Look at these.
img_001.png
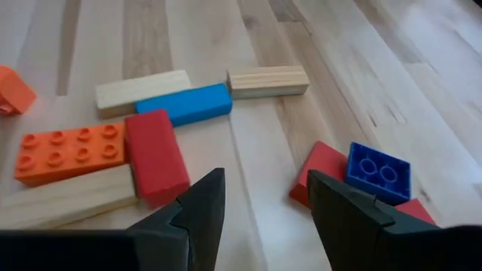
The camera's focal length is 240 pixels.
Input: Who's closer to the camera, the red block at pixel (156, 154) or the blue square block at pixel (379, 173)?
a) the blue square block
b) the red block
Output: b)
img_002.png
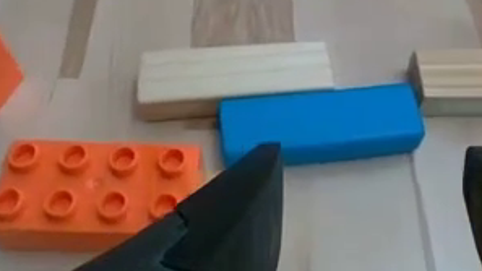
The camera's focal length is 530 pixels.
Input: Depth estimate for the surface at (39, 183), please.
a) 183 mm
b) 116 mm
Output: a)
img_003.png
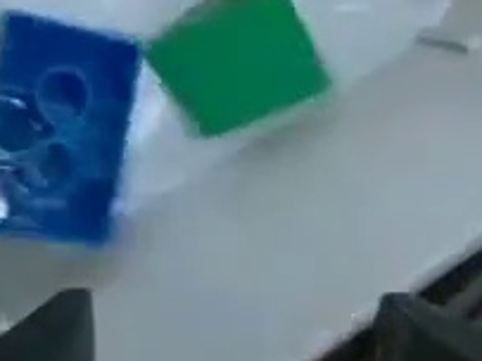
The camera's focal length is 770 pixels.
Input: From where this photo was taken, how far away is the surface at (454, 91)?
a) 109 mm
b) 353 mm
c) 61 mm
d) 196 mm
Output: d)
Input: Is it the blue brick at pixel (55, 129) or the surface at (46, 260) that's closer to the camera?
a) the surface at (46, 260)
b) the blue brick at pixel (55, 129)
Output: b)
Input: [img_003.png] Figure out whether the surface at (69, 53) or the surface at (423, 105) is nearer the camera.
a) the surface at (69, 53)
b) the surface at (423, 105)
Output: a)
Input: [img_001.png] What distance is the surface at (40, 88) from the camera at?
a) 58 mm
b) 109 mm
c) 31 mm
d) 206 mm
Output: d)
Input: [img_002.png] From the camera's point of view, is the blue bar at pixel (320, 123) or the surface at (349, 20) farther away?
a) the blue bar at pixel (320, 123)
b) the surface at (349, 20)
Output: b)
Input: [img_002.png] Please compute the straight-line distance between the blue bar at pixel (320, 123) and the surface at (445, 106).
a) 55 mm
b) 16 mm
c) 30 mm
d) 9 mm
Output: a)
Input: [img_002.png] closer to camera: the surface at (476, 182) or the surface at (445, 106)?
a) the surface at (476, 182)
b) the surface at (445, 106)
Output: a)
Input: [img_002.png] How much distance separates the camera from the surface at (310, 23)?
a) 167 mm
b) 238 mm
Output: b)
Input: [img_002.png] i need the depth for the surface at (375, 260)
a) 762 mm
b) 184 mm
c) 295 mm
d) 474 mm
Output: b)
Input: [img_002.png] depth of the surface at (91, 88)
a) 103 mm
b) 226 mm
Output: b)
